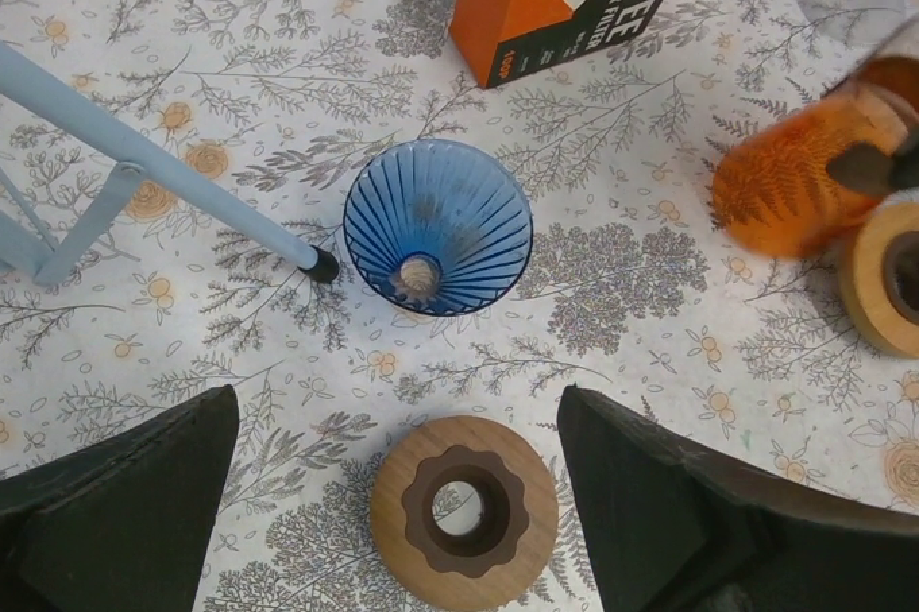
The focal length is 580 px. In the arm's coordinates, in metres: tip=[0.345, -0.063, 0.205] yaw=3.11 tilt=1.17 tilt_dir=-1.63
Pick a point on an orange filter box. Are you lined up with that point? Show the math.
Orange filter box: pixel (514, 37)
Spot straight below the gripper: (377, 459)
Offset right in the image ≈ 0.079 m
Offset up in the image ≈ 0.255 m
Image right, in the arm's axes = (cos(yaw), sin(yaw)) = (cos(3.11), sin(3.11)) = (-1.000, 0.032)
Image up, in the arm's axes = (-sin(yaw), cos(yaw)) = (-0.032, -1.000)
Move = offset right × image right + offset up × image up = 0.079 × (-1.000, 0.032) + 0.255 × (-0.032, -1.000) = (-0.087, -0.252) m
Target = tip + move = (0.345, -0.063) + (-0.087, -0.252) = (0.258, -0.315) m
Distance to move = √((-0.087)² + (-0.252)²) = 0.267 m
Lined up (within 0.02 m)? 0.267 ≥ 0.02, so no
